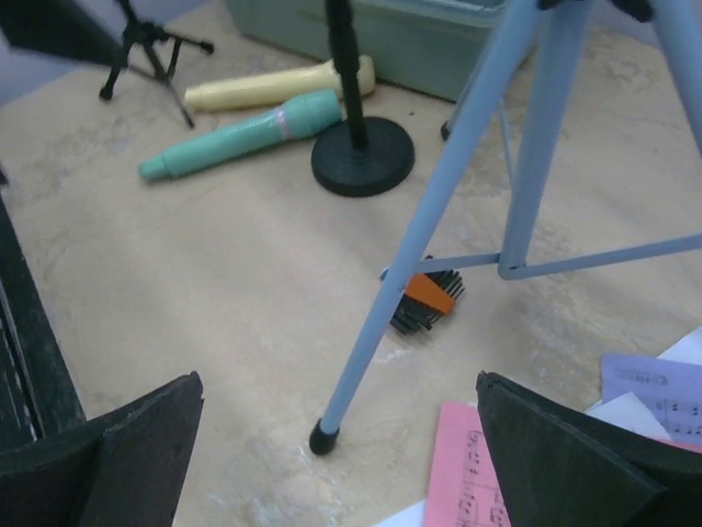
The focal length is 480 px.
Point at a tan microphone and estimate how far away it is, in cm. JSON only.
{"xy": [261, 90], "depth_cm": 56.6}
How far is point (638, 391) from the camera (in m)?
0.332
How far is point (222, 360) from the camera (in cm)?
40.4
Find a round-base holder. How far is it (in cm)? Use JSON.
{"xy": [355, 172], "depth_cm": 48.0}
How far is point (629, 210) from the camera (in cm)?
42.4
